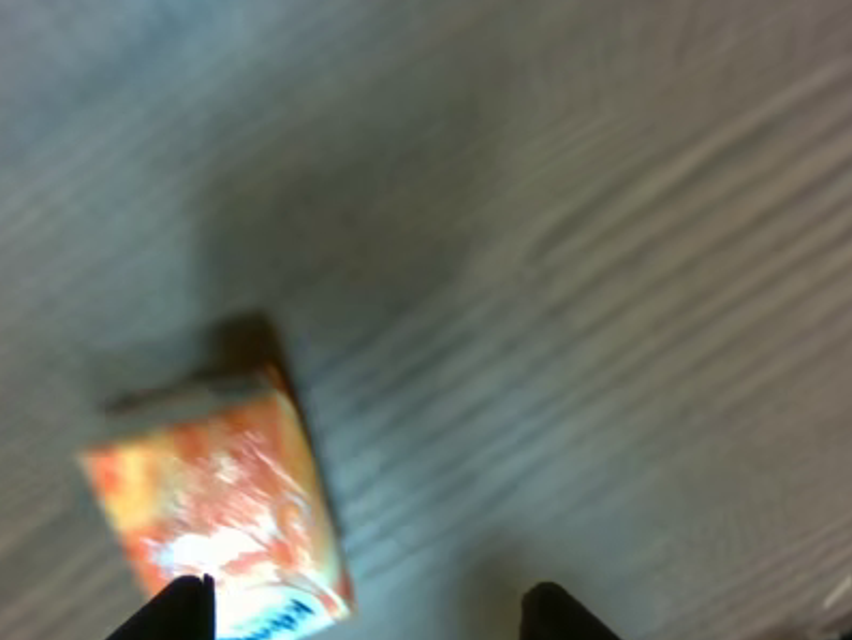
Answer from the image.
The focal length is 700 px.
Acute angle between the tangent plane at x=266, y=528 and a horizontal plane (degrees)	5 degrees
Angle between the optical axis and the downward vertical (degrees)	21 degrees
